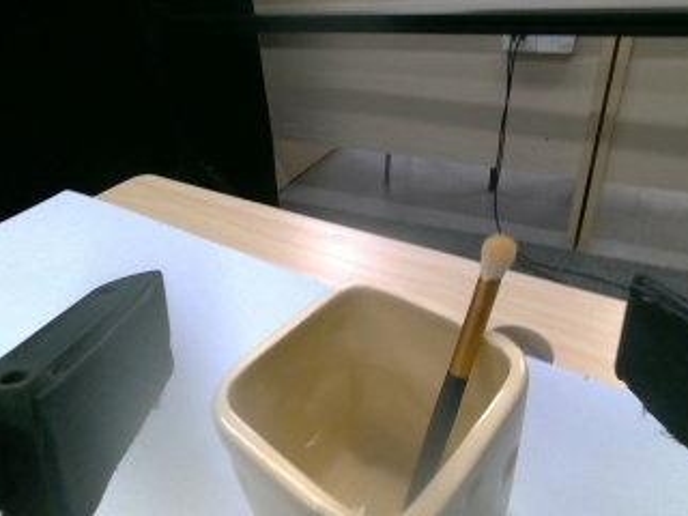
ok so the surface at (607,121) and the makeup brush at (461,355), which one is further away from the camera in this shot The surface at (607,121)
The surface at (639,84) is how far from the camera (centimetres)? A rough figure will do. 113 centimetres
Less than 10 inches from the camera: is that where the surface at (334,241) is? No
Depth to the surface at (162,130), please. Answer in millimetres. 1443 millimetres
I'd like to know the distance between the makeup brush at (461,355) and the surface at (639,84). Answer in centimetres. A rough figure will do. 128 centimetres
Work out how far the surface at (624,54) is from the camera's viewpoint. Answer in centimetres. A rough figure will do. 111 centimetres
